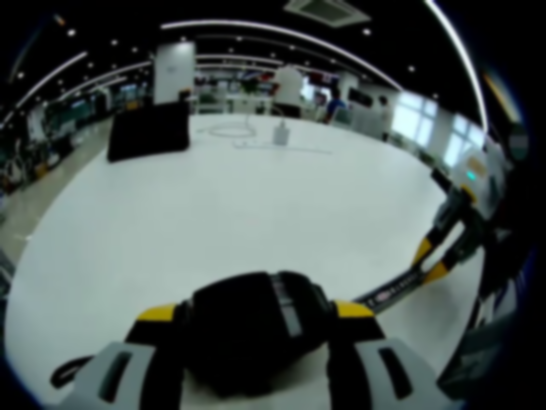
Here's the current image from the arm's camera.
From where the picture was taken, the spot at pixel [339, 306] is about 0.086 m away.
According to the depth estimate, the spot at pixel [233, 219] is 0.226 m from the camera.
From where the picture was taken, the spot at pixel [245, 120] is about 0.737 m away.
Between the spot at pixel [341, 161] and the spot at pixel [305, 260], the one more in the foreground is the spot at pixel [305, 260].
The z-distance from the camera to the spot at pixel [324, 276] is 0.175 m.
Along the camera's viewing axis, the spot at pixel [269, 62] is 4.564 m out.
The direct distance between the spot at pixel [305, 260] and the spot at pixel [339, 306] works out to 0.103 m.
